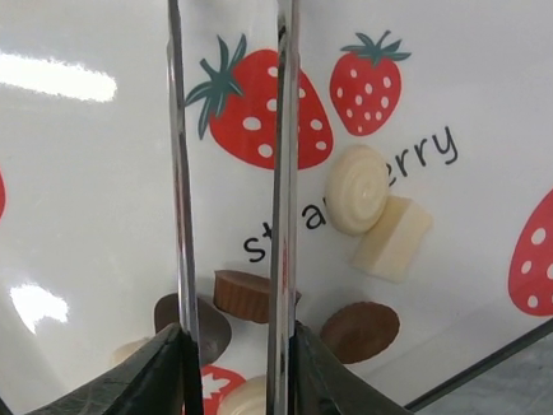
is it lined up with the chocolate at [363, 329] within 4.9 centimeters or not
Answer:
No.
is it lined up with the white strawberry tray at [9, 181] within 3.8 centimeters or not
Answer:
No.
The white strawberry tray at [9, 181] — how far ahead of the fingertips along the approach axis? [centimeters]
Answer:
7.6 centimeters.
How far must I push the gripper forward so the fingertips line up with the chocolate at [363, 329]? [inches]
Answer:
1.6 inches.
